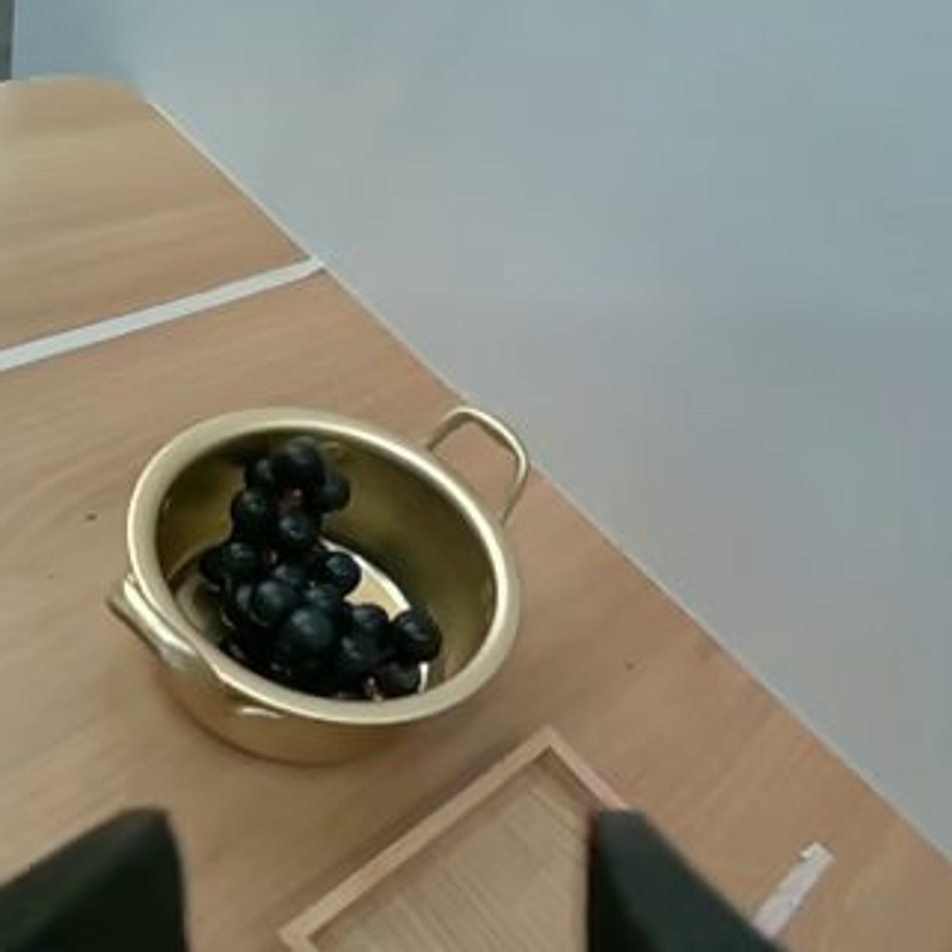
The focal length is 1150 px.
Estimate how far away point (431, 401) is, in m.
0.674
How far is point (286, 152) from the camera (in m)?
0.703
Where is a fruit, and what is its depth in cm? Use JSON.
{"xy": [416, 636], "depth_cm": 47.9}
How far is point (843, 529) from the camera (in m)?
0.555
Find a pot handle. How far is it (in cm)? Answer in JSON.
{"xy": [499, 434], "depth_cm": 53.4}
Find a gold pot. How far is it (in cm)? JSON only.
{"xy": [428, 544], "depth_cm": 54.5}
